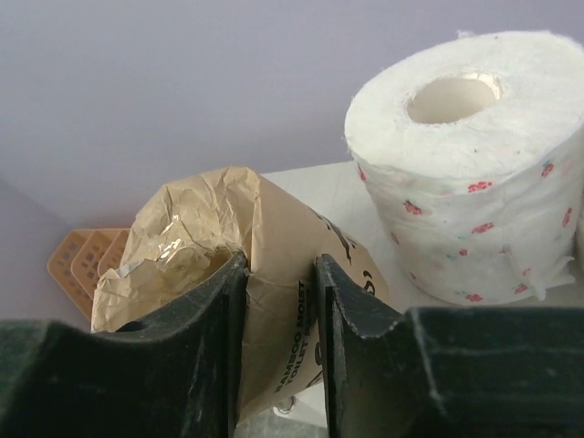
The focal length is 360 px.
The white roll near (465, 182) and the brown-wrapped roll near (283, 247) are 7 cm apart.
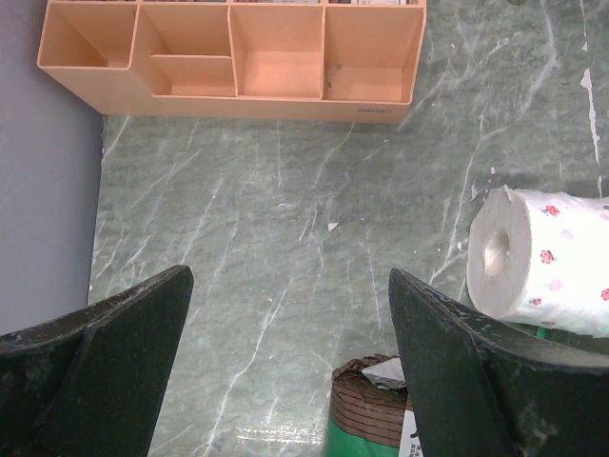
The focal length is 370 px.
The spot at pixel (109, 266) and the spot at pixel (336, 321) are 23 cm apart.
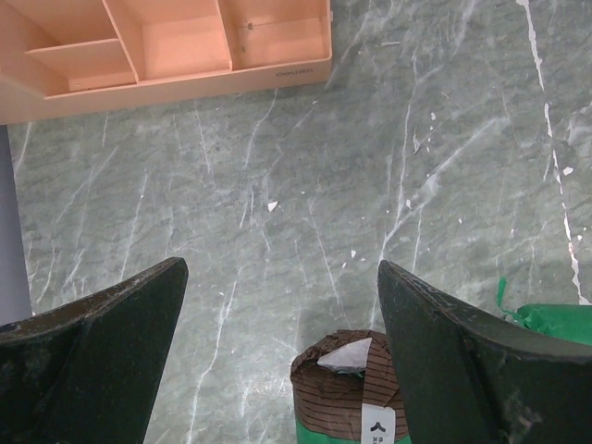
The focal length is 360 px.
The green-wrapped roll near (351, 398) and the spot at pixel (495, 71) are 31 cm apart.
